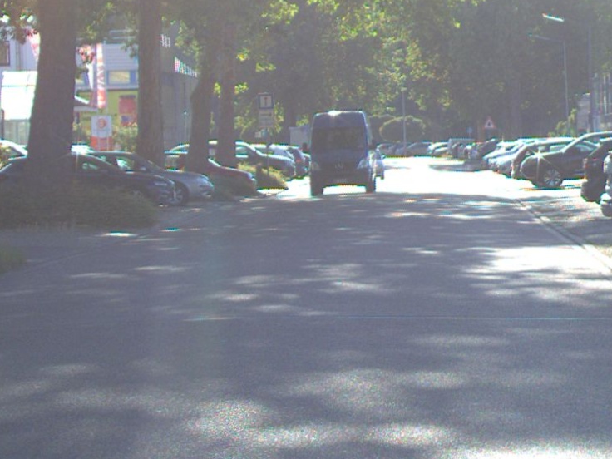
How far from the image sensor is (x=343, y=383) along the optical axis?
18.4 metres

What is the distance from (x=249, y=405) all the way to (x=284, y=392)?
748mm

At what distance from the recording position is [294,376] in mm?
18881

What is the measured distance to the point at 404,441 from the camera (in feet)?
49.6

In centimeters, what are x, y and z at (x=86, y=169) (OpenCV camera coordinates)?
(-439, -120, 5733)

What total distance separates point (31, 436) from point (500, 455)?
282cm

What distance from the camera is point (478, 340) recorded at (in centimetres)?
2190

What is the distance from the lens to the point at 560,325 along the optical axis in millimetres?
23333

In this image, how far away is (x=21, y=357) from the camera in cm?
2131

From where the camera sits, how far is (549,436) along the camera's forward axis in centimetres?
1539

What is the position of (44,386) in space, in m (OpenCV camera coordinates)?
(-1.71, 1.02, 18.86)

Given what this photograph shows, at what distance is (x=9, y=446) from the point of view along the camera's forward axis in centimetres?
1529

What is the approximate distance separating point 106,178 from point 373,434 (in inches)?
1696

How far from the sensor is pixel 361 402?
56.5ft

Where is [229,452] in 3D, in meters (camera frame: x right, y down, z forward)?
(-0.39, 1.12, 14.55)
